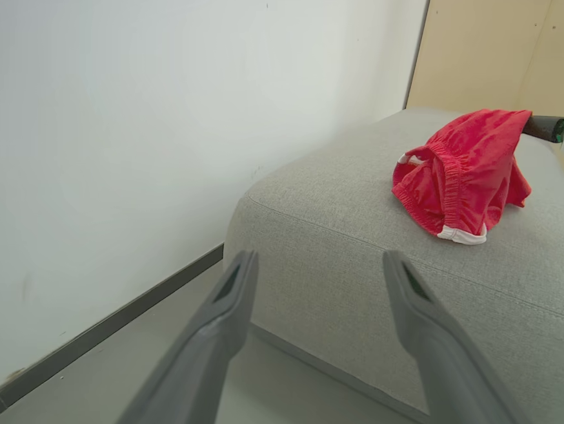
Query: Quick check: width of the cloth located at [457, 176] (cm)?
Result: ~18.0 cm
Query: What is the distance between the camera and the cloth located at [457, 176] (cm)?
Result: ~35.3 cm
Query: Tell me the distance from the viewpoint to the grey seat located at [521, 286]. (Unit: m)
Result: ~0.362 m
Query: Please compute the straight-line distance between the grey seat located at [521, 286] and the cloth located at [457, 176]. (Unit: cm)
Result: ~15.0 cm
